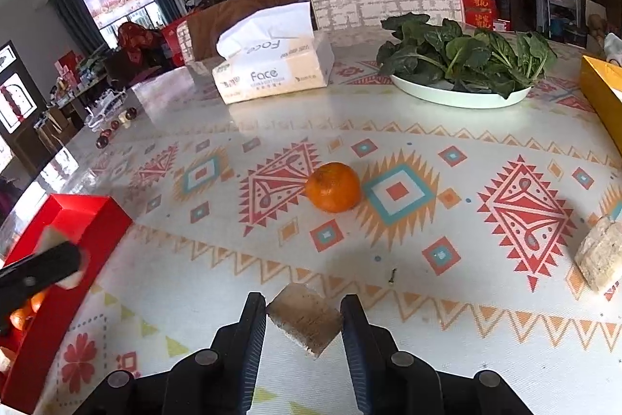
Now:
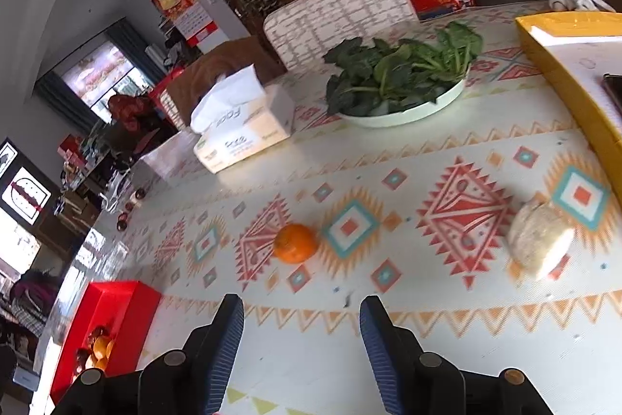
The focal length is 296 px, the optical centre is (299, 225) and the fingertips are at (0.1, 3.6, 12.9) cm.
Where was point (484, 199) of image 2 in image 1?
[547, 203]
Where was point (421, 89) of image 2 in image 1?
[497, 77]
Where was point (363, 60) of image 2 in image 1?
[435, 33]
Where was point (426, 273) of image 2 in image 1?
[488, 263]
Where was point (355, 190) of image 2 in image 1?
[405, 154]
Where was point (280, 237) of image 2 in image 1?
[323, 172]
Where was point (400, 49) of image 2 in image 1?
[478, 36]
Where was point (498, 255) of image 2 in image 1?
[560, 262]
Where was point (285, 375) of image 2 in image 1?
[295, 355]
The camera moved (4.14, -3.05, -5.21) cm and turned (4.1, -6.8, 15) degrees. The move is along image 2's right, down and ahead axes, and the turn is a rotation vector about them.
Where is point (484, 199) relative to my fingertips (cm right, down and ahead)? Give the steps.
In image 1: (547, 203)
Lens distortion: too large to triangulate
Depth by eye ≈ 18.0 cm
Right of the camera ≈ 13.1 cm
Down from the camera ≈ -1.8 cm
Offset = (right, down, depth) - fingertips = (13.1, -1.8, 18.0) - (0.1, 3.6, 12.9) = (13.0, -5.4, 5.1) cm
Would closing now pinch that exact spot? no
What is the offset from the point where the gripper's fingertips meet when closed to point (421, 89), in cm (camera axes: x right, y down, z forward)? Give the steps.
In image 1: (497, 77)
Lens distortion: too large to triangulate
Depth by eye ≈ 22.9 cm
Right of the camera ≈ 10.9 cm
Down from the camera ≈ -12.1 cm
Offset = (right, down, depth) - fingertips = (10.9, -12.1, 22.9) - (0.1, 3.6, 12.9) = (10.8, -15.7, 10.0) cm
Would closing now pinch that exact spot? no
